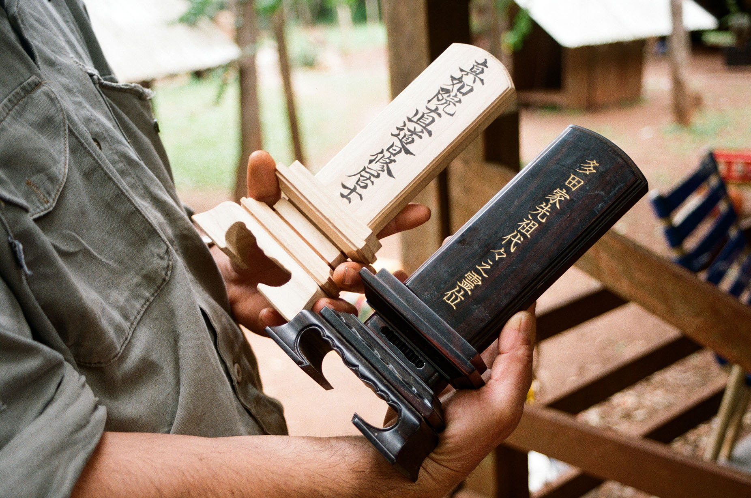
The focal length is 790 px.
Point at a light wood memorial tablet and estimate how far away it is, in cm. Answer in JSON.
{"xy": [364, 179], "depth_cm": 52.6}
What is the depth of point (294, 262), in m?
0.505
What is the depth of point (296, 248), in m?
0.508
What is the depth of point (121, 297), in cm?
47.1
